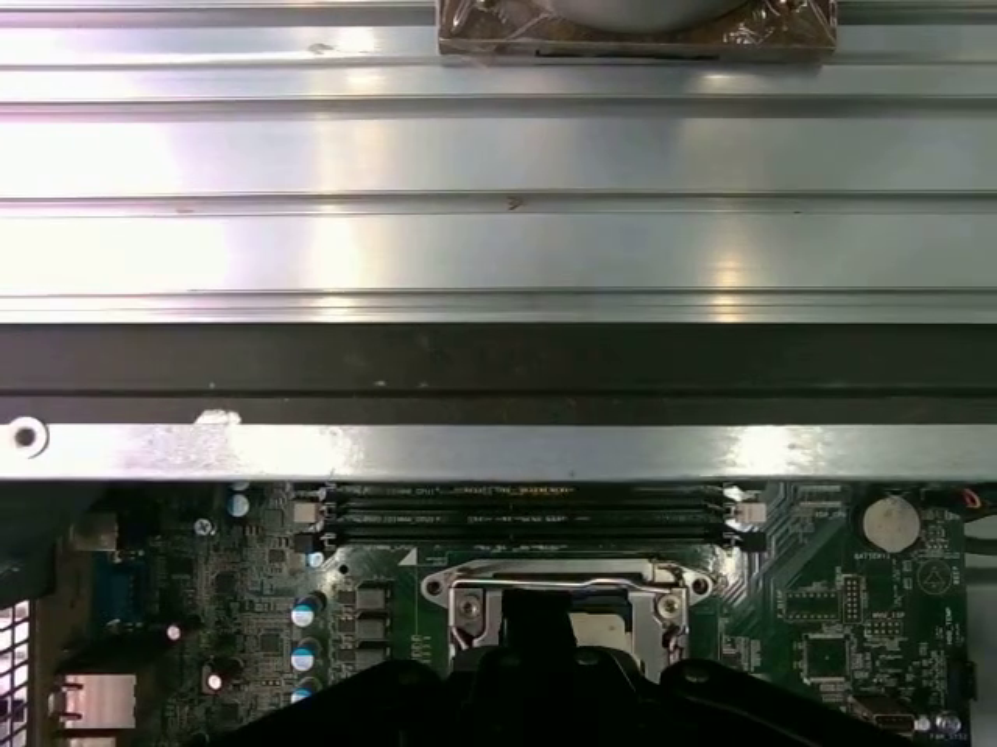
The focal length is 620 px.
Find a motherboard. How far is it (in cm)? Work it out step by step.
Position in the image: (268, 592)
Edges: (91, 615), (965, 613)
Span in the image = √((965 - 91)² + (615 - 613)²) = 874 px
Actual span ≈ 30.4 cm
Depth = focal length · actual span / span in the image = 620 · 30.4 / 874 = 21.6 cm
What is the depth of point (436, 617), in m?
0.217
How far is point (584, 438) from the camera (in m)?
0.073
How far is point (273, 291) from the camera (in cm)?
25.1
